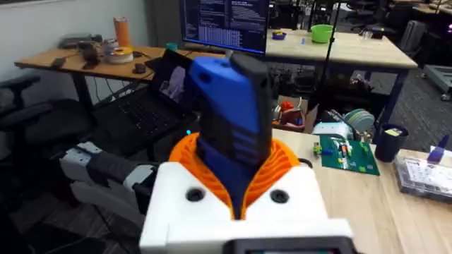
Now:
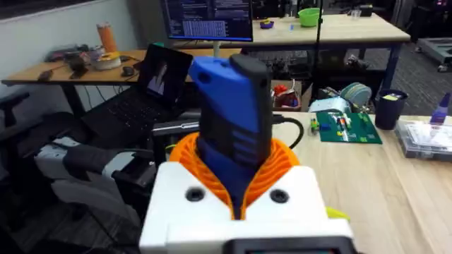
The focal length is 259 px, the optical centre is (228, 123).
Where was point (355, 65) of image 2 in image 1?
[361, 85]
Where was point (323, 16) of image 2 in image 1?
[335, 34]
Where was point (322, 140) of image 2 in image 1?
[323, 164]
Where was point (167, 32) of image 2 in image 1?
[182, 34]
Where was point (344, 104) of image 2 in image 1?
[347, 130]
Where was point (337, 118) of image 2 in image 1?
[340, 144]
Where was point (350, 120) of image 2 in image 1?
[352, 148]
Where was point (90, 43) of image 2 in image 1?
[104, 35]
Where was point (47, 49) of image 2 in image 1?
[60, 36]
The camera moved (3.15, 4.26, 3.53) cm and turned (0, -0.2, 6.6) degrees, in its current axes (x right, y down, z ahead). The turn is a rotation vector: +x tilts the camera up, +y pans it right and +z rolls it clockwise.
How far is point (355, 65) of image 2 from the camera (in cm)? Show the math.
Same point in image 1: (361, 85)
Lens distortion: small
With the camera's turn undone = (361, 85) rotated by (0, 0.2, -6.6) degrees = (357, 70)
Shift in y = 70 - 65 = 5 px, too small to triangulate
Depth by eye ~ 234.7 cm
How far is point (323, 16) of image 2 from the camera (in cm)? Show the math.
Same point in image 1: (335, 34)
Lens distortion: small
With the camera's turn undone = (335, 34) rotated by (0, 0.2, -6.6) degrees = (325, 22)
Shift in y = 22 - 16 = 6 px, too small to triangulate
Depth by eye ~ 261.6 cm
